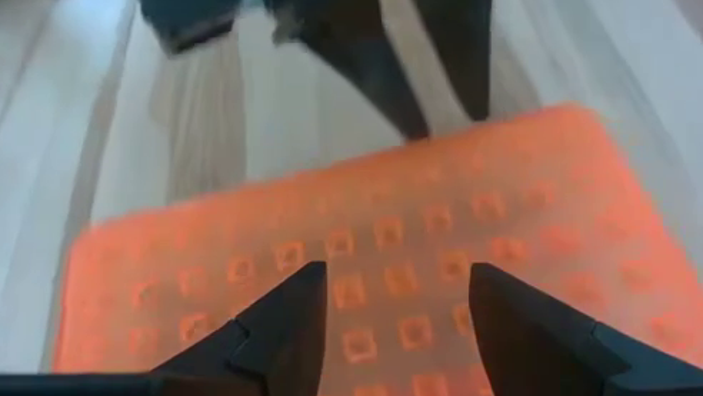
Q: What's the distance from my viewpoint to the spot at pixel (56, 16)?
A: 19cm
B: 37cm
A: B: 37cm
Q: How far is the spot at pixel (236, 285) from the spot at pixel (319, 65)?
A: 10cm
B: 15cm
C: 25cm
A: B: 15cm
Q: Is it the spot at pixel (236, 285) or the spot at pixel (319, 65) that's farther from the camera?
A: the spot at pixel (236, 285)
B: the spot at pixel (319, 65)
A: B: the spot at pixel (319, 65)
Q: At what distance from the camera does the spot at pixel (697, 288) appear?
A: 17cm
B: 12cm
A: A: 17cm
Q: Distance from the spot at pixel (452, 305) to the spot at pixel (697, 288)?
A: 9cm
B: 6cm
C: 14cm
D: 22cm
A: A: 9cm
